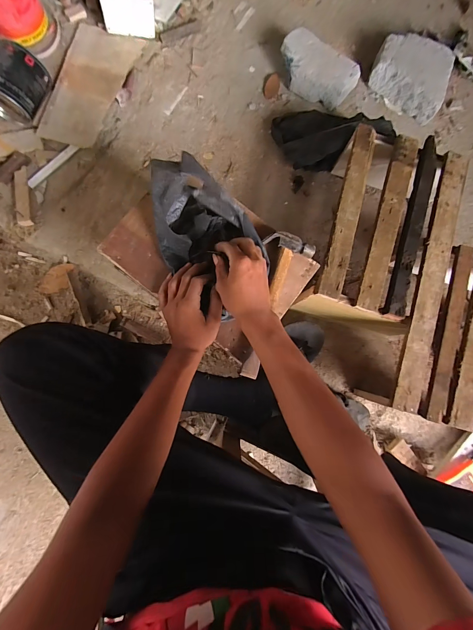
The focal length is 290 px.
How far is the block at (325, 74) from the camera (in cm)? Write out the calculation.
Endpoints: (283, 40), (353, 89)
True size ≈ 22.6 cm
Size in pixels = √((353 - 283)² + (89 - 40)²) = 85 px
Depth = focal length × true size / size in pixels = 290 × 22.6 / 85 = 77.1 cm
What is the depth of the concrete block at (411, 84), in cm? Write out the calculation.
Endpoints: (428, 38), (396, 112)
True size ≈ 22.4 cm
Size in pixels = √((428 - 396)² + (112 - 38)²) = 81 px
Depth = focal length × true size / size in pixels = 290 × 22.4 / 81 = 80.2 cm
